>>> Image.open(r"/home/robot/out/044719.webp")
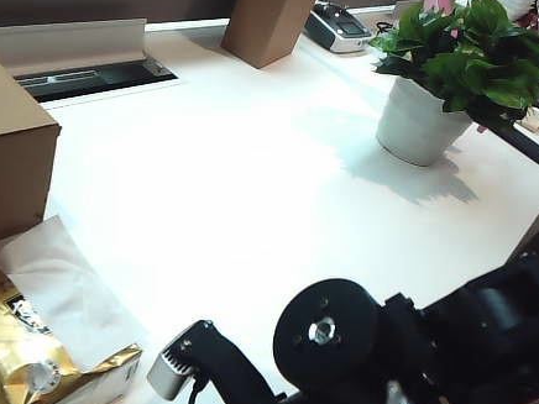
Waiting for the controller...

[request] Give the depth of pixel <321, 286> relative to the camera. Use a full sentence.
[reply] Looking through the camera, pixel <321, 286> is about 32.2 cm away.
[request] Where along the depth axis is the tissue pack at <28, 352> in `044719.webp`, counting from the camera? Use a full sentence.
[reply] The tissue pack at <28, 352> in `044719.webp` appears at a camera distance of 38.3 cm.
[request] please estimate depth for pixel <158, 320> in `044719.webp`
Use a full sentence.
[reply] The z-distance from the camera to pixel <158, 320> in `044719.webp` is 52.7 cm.
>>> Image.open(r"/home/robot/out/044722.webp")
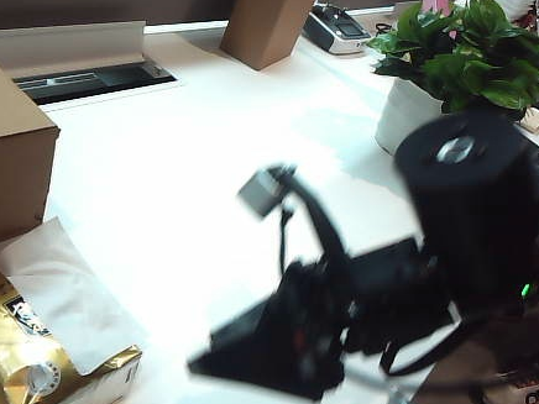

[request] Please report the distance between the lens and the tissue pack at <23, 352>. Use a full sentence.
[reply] The tissue pack at <23, 352> lies at roughly 38.4 cm from the camera.
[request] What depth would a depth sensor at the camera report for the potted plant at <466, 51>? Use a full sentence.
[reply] The scene depth at the potted plant at <466, 51> is 86.8 cm.
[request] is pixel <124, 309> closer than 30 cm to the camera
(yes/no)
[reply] no
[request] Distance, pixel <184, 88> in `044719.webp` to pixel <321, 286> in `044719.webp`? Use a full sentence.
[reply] In the real scene, pixel <184, 88> in `044719.webp` and pixel <321, 286> in `044719.webp` are separated by 64.9 cm, point to point.
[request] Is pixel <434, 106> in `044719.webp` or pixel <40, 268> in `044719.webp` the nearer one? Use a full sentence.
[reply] Comparing pixel <434, 106> in `044719.webp` and pixel <40, 268> in `044719.webp`, the smaller distance from the camera belongs to pixel <40, 268> in `044719.webp`.
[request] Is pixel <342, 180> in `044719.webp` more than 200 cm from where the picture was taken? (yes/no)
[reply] no
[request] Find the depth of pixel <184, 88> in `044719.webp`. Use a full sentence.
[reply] The range from the camera to pixel <184, 88> in `044719.webp` is 90.3 cm.
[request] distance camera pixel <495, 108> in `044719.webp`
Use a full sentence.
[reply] From where the picture was taken, pixel <495, 108> in `044719.webp` is about 86.5 cm away.
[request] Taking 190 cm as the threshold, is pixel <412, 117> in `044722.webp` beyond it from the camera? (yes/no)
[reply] no
